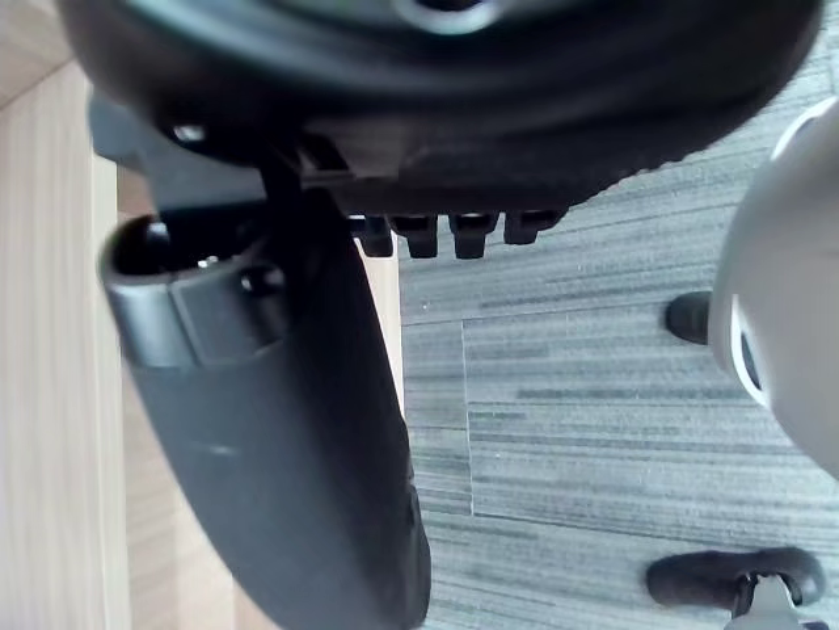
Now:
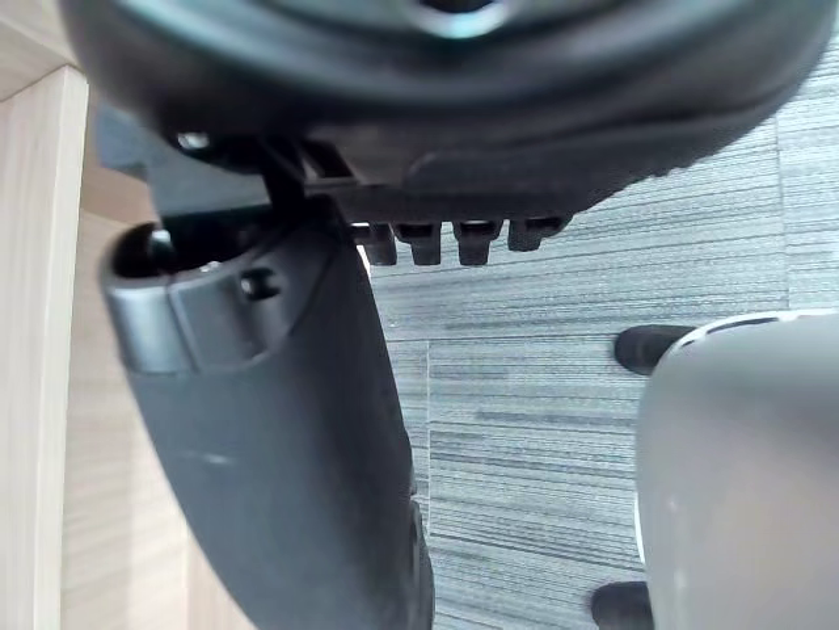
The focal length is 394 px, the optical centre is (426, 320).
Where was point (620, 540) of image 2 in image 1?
[676, 512]
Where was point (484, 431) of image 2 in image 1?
[526, 409]
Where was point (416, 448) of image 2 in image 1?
[455, 430]
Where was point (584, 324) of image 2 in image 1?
[629, 295]
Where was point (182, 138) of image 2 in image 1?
on the gripper
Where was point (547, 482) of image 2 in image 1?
[595, 457]
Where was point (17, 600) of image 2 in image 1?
[85, 607]
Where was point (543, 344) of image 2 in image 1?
[585, 317]
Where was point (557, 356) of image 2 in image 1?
[601, 329]
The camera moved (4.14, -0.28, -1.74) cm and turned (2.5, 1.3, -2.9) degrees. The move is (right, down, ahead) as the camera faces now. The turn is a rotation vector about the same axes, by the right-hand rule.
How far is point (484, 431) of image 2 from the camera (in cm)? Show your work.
In image 1: (526, 409)
Lens distortion: small
With the camera's turn undone = (526, 409) rotated by (-2.5, -1.3, 2.9) degrees = (513, 431)
Disparity in x = 513 − 484 = 29 px
Pixels from centre = 513 − 426 = 87 px
Depth = (focal length × move right − pixels from centre × move ahead) ÷ disparity = (394 × 4.14 − 87 × (-1.74)) ÷ 29 = (1631.16 − (-151.38)) ÷ 29 = 1782.54 ÷ 29 = 61.5 cm
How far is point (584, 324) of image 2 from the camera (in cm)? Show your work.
In image 1: (629, 295)
Lens distortion: small
With the camera's turn undone = (629, 295) rotated by (-2.5, -1.3, 2.9) degrees = (618, 322)
Disparity in x = 618 − 584 = 34 px
Pixels from centre = 618 − 426 = 192 px
Depth = (focal length × move right − pixels from centre × move ahead) ÷ disparity = (394 × 4.14 − 192 × (-1.74)) ÷ 34 = (1631.16 − (-334.08)) ÷ 34 = 1965.24 ÷ 34 = 57.8 cm
